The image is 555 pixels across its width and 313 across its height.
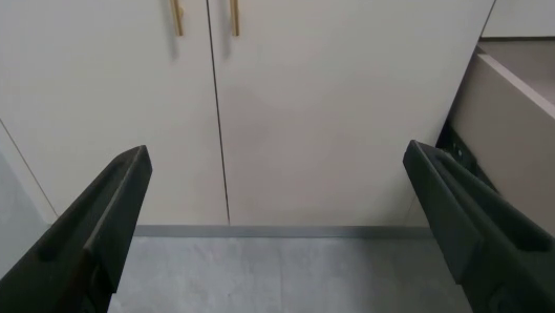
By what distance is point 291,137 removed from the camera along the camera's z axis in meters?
0.65

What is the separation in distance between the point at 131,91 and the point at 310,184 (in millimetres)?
393

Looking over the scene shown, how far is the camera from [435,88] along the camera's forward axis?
1.954 feet

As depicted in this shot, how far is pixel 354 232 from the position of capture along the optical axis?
923 millimetres

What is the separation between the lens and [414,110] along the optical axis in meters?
0.62

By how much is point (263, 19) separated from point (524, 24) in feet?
1.27

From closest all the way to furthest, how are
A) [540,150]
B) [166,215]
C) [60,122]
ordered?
[540,150] < [60,122] < [166,215]

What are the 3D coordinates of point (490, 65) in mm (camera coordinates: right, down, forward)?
(327, -139, 549)

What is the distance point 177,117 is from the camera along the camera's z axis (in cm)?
60.4

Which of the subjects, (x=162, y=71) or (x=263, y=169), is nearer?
(x=162, y=71)

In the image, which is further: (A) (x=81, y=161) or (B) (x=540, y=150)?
(A) (x=81, y=161)

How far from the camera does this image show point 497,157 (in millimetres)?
535

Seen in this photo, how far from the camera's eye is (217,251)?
88.2 cm

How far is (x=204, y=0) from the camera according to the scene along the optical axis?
48.5cm

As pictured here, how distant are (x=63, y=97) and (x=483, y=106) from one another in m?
0.69

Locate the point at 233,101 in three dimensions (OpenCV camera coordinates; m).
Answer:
(-0.077, -0.095, 0.591)

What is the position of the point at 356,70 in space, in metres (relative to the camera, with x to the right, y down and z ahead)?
(0.126, -0.138, 0.568)

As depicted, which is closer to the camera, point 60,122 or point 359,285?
point 60,122

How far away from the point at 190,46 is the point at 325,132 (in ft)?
0.93

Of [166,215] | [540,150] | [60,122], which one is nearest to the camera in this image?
[540,150]

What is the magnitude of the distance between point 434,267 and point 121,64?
846 millimetres

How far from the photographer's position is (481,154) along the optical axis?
572 millimetres

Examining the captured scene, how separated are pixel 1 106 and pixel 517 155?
0.82 m
